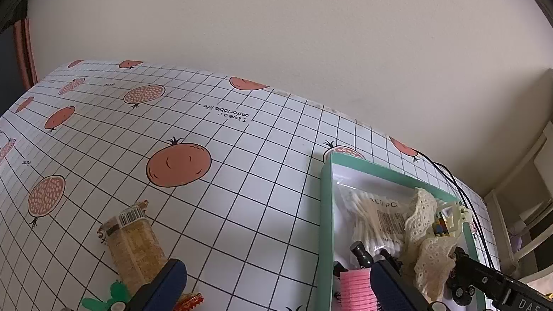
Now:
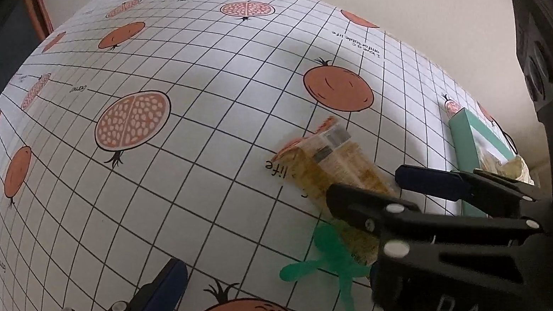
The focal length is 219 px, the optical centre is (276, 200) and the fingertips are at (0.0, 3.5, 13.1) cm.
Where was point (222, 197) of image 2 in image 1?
[73, 255]
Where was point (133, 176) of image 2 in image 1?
[40, 235]
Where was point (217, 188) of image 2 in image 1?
[72, 249]
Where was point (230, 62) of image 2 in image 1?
[105, 152]
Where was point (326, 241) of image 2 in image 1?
[117, 293]
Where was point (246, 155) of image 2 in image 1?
[91, 227]
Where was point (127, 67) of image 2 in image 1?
[52, 151]
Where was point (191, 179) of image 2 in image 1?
[63, 241]
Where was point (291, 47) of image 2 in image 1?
[154, 131]
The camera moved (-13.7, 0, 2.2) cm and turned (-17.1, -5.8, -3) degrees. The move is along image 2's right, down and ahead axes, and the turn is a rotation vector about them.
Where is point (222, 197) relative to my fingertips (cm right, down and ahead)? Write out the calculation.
Match in image 1: (73, 255)
Lens distortion: too large to triangulate
Estimated depth ≈ 13.1 cm
Right of the camera = (x - centre x) * depth / focal length = (222 - 276) * 13.1 / 219 = -3.2 cm
Down from the camera = (y - centre y) * depth / focal length = (197 - 200) * 13.1 / 219 = -0.2 cm
From the fingertips = (right, down, depth) - fingertips = (-3.2, -0.2, 13.1) - (0.0, 3.5, 13.1) = (-3.2, -3.7, 0.0) cm
Would the fingertips close on that exact spot? no
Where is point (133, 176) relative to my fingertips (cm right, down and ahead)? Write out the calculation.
Match in image 1: (40, 235)
Lens distortion: too large to triangulate
Estimated depth ≈ 12.5 cm
Right of the camera ≈ -9.7 cm
Down from the camera ≈ -1.7 cm
From the fingertips = (right, down, depth) - fingertips = (-9.7, -1.7, 12.5) - (0.0, 3.5, 13.1) = (-9.7, -5.2, -0.6) cm
Would the fingertips close on that exact spot? no
